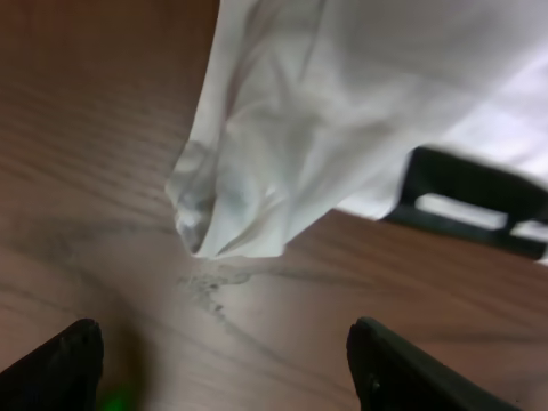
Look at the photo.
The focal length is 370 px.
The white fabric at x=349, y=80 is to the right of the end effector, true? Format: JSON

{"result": true}

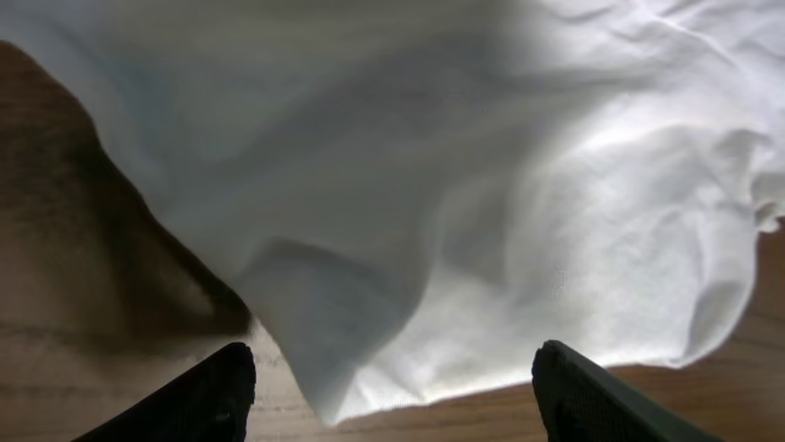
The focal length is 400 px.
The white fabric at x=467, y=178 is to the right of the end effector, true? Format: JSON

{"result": true}

